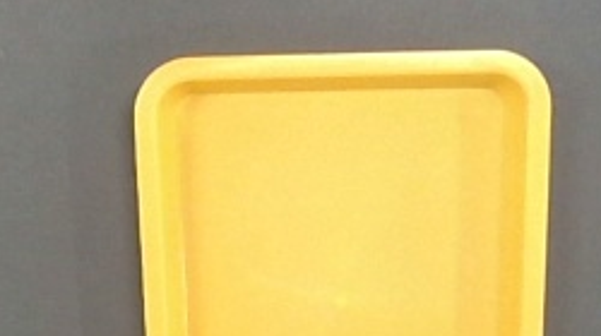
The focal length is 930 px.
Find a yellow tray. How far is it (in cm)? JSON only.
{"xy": [342, 210], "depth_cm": 63.2}
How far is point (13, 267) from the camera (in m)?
0.648
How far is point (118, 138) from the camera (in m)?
0.626
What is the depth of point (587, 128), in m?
0.618
